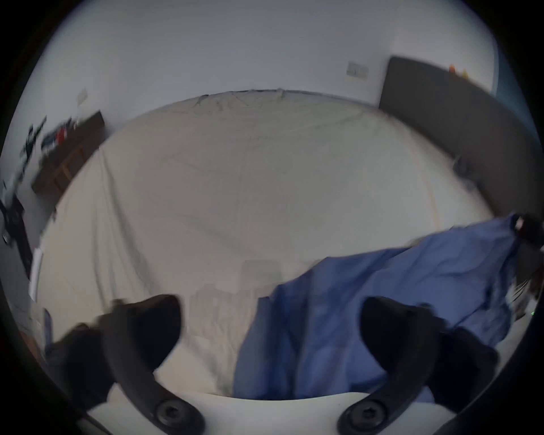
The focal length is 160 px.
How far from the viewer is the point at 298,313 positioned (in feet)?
0.494

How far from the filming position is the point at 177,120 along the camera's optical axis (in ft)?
1.726

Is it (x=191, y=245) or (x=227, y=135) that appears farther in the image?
(x=227, y=135)

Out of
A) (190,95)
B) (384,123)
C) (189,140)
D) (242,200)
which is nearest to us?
(242,200)

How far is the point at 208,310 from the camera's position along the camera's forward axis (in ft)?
0.494

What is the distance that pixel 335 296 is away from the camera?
155mm

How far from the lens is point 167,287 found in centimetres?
16.2

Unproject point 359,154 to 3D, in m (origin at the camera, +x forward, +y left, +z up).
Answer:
(0.345, -0.217, 0.160)

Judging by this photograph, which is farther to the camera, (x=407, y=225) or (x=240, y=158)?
(x=240, y=158)

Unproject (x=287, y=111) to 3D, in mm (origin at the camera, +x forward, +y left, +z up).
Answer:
(526, -57, 407)

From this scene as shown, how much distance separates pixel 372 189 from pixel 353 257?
0.159m

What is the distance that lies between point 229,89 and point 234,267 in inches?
44.06

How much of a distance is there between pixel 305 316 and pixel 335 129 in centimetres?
50.6

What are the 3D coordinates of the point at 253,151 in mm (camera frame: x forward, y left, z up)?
(335, 41, 147)

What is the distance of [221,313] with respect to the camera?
0.490ft

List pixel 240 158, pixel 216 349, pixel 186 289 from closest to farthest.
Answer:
pixel 216 349 < pixel 186 289 < pixel 240 158

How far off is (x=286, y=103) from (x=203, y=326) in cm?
80.3

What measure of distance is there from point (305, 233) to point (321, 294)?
8.4cm

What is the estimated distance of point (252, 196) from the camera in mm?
252

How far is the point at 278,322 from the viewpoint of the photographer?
14.4 cm

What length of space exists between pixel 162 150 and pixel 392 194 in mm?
584

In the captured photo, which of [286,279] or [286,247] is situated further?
[286,247]

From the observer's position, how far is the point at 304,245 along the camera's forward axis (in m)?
0.200
